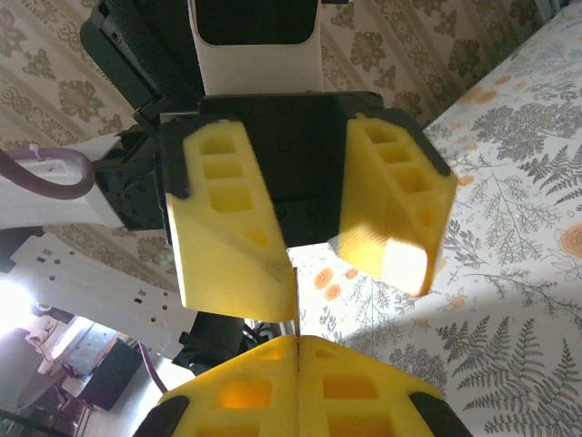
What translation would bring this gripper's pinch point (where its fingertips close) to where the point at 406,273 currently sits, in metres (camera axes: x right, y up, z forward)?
(0.030, 0.020, 0.005)

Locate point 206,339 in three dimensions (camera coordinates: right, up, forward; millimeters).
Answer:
(-99, -138, 405)

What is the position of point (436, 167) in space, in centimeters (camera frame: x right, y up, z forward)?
(4.5, 1.6, 11.1)

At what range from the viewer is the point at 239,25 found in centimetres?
12.5

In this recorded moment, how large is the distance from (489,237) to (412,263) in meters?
0.361

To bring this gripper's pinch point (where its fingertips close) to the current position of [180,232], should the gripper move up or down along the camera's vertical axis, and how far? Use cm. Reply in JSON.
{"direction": "up", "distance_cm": 3.2}

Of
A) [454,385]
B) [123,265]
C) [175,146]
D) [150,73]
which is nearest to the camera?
[175,146]

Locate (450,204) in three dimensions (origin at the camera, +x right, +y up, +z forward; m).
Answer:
(0.045, 0.004, 0.101)

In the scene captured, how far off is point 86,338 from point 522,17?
3.504 feet

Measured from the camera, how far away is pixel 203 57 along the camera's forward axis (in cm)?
13.2

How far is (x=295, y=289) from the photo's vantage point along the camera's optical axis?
8.1 cm

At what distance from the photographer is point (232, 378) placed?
7.0cm

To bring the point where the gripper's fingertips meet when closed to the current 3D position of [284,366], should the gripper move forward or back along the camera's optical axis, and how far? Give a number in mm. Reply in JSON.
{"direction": "back", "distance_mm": 20}

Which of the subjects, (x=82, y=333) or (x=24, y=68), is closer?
(x=24, y=68)

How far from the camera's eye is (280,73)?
0.142 metres

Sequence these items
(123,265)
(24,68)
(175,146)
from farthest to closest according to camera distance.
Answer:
(123,265) → (24,68) → (175,146)

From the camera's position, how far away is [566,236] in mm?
343

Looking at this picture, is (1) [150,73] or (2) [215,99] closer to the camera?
(2) [215,99]

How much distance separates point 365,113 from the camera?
0.427 ft

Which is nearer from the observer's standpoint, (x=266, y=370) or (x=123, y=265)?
(x=266, y=370)

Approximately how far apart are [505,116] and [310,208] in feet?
1.604

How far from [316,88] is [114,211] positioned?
18.0 centimetres

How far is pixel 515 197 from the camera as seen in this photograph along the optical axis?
0.413 m

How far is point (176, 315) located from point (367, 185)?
1.157ft

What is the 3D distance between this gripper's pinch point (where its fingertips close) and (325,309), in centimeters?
42.7

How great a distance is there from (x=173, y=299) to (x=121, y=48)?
29.9cm

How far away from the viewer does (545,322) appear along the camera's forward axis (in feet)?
1.007
